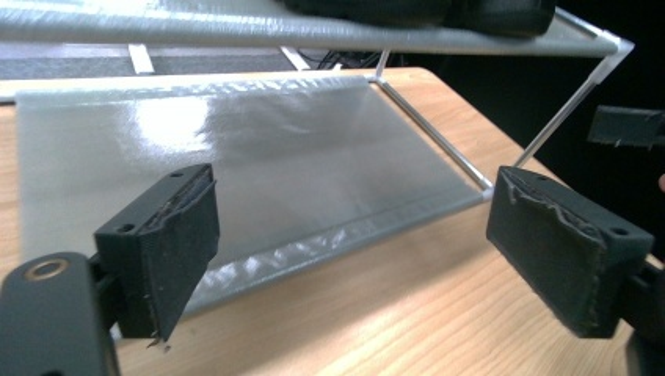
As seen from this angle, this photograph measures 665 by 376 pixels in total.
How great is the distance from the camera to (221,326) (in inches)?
9.16

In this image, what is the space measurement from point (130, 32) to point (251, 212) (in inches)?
8.40

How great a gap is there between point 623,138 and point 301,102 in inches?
13.01

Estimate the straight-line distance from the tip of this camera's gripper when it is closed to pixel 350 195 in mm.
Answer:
240

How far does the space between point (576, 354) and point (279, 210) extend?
0.951 ft

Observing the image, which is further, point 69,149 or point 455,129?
point 455,129

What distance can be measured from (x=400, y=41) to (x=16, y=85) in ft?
1.239

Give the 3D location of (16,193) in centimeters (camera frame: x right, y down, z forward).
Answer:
(-23.6, 0.5, 25.3)

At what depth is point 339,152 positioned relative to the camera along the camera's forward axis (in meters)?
0.395

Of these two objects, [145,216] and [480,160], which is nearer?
[145,216]

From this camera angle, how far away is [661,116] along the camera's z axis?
0.709 ft

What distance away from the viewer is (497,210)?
0.092 meters

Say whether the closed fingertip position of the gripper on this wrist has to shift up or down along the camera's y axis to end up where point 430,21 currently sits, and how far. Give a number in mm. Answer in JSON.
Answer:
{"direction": "up", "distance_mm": 84}

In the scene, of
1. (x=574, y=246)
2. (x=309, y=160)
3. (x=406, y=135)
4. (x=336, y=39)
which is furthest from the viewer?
(x=406, y=135)

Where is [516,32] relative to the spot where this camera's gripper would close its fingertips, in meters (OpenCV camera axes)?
(0.096, -0.096, 0.080)

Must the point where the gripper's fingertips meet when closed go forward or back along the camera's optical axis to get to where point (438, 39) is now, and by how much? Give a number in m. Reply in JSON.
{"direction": "forward", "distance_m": 0.055}

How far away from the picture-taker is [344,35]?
138mm

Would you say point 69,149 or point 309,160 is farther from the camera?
point 309,160

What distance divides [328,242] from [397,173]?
141 millimetres

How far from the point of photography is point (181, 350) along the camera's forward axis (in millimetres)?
216

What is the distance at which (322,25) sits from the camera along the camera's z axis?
0.131 meters

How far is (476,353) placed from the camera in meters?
0.271

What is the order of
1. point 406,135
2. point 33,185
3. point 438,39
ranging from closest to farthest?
point 438,39 < point 33,185 < point 406,135

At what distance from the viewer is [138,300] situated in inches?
2.53

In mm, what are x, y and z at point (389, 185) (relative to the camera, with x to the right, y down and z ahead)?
(66, -2, 380)

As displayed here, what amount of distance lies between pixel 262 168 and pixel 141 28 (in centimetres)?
24.3

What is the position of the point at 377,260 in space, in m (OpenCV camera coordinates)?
(0.042, 0.066, 0.306)
